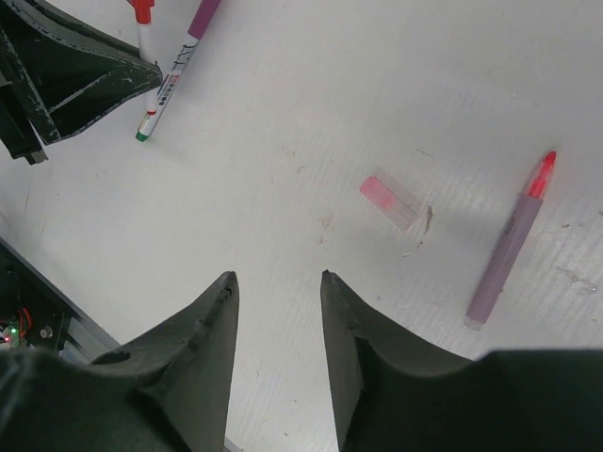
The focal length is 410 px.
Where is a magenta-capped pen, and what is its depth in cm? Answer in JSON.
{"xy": [529, 204], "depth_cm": 21.9}
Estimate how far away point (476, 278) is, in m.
0.24
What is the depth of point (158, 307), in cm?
36.8
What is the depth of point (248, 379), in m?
0.32
